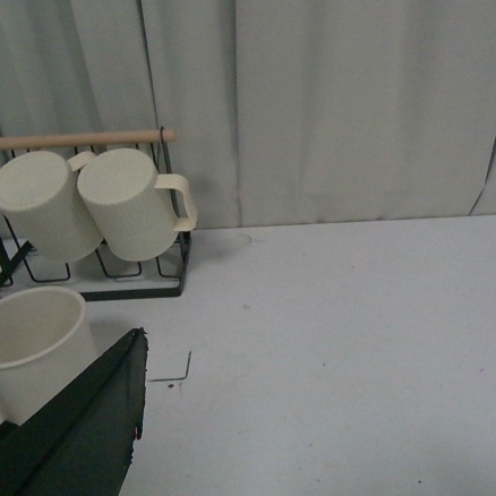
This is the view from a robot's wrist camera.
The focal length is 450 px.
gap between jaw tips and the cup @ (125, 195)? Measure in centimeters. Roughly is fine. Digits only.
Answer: 35
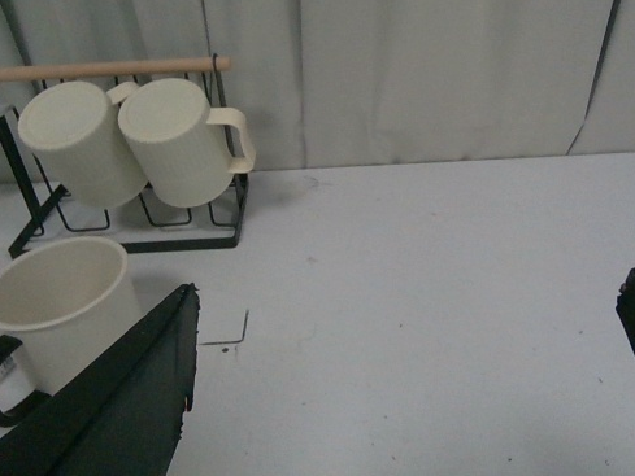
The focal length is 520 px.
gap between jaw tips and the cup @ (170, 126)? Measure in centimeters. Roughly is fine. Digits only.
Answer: 36
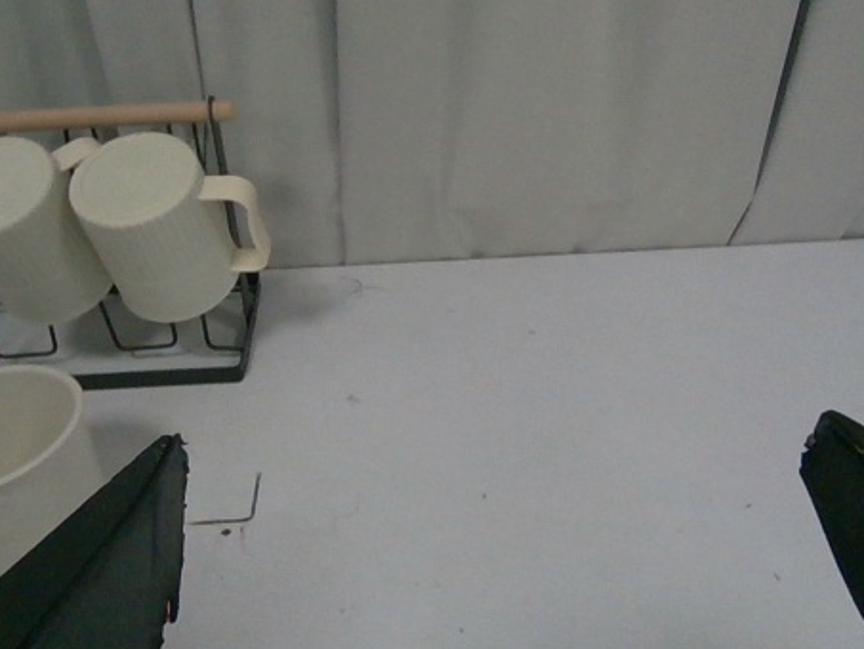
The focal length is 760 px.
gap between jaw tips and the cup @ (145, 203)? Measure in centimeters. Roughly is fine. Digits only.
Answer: 36
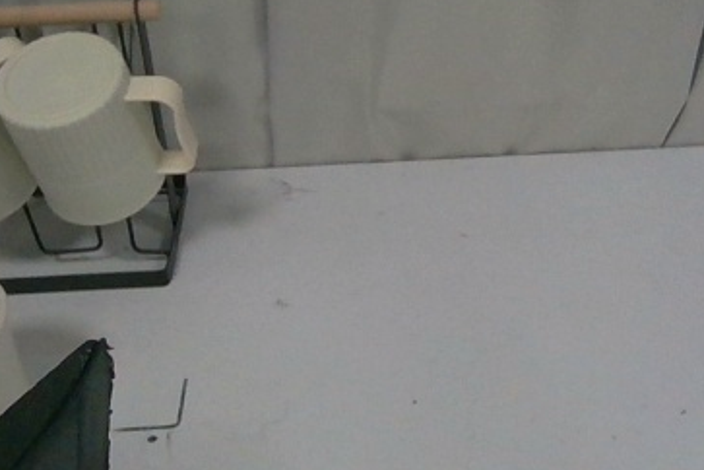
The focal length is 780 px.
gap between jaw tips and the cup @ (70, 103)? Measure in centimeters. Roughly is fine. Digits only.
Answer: 36
